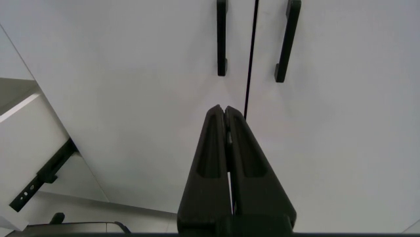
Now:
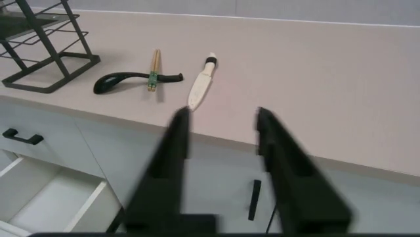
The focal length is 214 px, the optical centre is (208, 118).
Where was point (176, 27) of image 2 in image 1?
out of view
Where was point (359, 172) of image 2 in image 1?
out of view
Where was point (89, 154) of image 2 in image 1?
out of view
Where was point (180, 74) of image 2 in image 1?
out of view
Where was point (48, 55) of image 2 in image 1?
out of view
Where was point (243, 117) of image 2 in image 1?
out of view
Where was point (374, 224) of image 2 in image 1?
[384, 39]
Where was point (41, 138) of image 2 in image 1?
out of view
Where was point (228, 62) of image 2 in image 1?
out of view
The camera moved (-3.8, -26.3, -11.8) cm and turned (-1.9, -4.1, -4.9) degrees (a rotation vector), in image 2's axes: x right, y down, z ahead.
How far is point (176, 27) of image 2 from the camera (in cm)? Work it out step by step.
Match in image 1: out of view, so can't triangulate
Depth by eye ≈ 70.5 cm
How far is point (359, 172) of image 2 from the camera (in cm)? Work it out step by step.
Match in image 1: out of view, so can't triangulate
Depth by eye ≈ 27.8 cm
